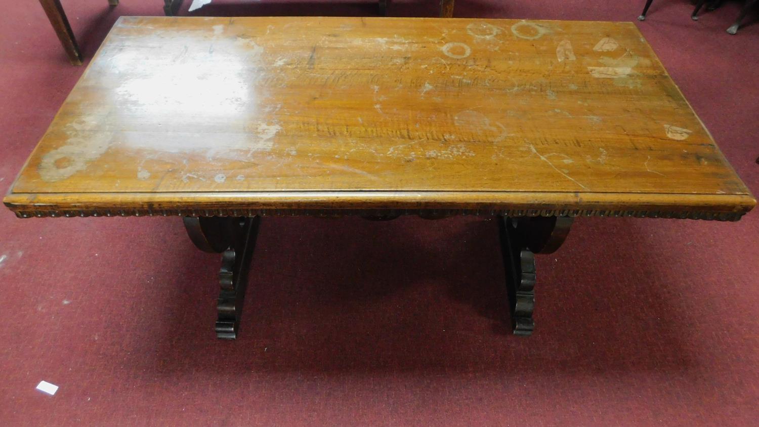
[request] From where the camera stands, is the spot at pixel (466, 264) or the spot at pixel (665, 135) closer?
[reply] The spot at pixel (665, 135)
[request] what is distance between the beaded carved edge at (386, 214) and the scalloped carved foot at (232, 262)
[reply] 59 cm
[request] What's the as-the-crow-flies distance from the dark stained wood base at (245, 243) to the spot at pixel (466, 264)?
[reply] 66 cm
